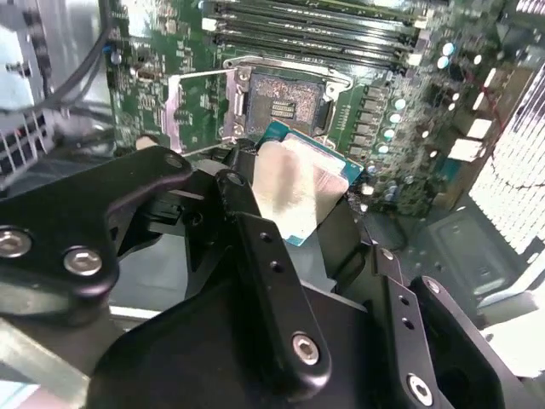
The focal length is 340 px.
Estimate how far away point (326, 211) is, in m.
0.152
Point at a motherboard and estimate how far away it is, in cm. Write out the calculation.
Position in the image: (381, 78)
Edges: (113, 108), (490, 108)
Span in the image = 490 - 113 = 377 px
Real span ≈ 30.5 cm
Distance from the camera = focal length * real span / span in the image = 340 * 30.5 / 377 = 27.5 cm
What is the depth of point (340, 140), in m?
0.296
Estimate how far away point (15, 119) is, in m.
0.259
